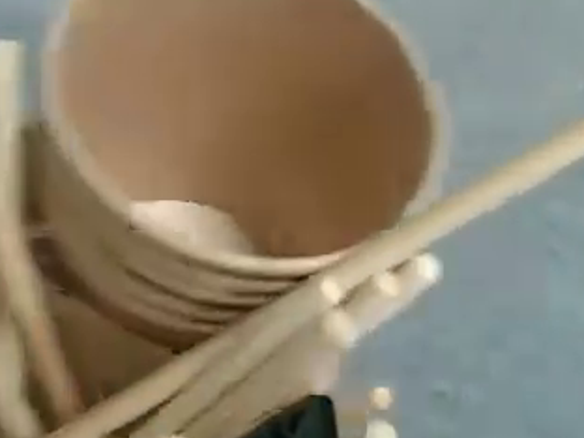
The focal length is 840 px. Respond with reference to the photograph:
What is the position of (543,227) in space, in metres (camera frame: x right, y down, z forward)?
(0.107, 0.003, 0.352)

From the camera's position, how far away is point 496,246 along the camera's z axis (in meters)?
0.344

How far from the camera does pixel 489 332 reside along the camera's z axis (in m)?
0.316

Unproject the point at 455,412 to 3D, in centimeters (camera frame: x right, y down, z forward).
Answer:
(5.8, 6.9, 29.3)

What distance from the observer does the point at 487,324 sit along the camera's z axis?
0.318m

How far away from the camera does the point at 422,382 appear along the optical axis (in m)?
0.301

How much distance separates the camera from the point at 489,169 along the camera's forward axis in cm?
37.5

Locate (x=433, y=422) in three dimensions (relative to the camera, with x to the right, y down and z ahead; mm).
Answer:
(50, 72, 291)

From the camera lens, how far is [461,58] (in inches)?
16.79

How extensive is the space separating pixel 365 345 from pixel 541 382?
6.7 centimetres

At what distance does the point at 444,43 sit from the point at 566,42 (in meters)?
0.066

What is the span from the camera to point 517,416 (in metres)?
0.293

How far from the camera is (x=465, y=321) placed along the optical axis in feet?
1.047

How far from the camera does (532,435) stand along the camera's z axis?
0.288m
